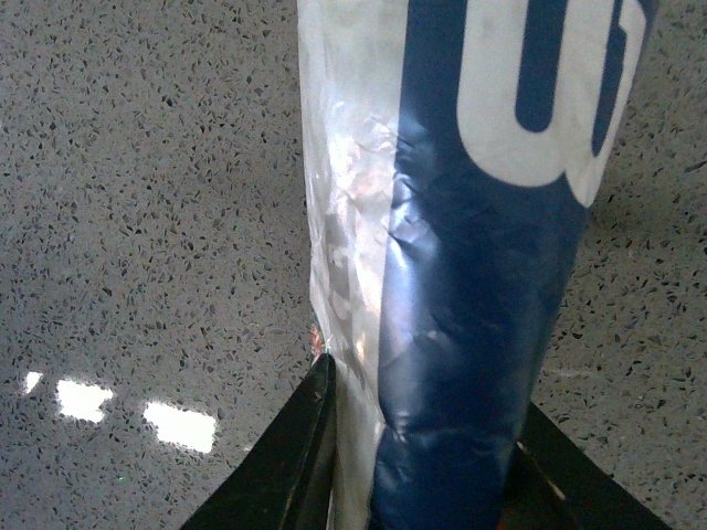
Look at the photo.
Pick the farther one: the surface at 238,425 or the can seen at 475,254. the surface at 238,425
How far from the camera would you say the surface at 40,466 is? 17.4cm
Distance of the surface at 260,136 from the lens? 14.8cm
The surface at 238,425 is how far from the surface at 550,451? 11.7cm
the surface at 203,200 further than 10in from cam nope
